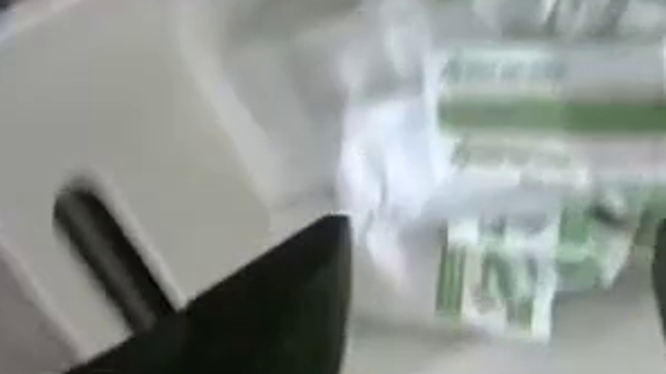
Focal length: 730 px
Q1. Which is farther away in this picture, the point at [435, 357] or the point at [50, 285]?
A1. Farther: the point at [435, 357]

Q2. Between the point at [122, 192] and the point at [268, 239], which is nearer the lens?
A2. The point at [122, 192] is nearer.

Q3. Give the depth of the point at [136, 41] relative to the camera. (Unit: inches) Round it.
A3. About 8 inches.

Q4. In this picture, how far from the camera is the point at [178, 316]? (Unit: inches) Round it.
A4. The depth is 3 inches.

Q5. Range to the point at [111, 120]? (Unit: inches) Round it.
A5. Estimated at 8 inches.

Q6. how far away is the point at [50, 285] from the point at [122, 192]
(Unit: inches) Round it.
A6. I'd say 1 inch.

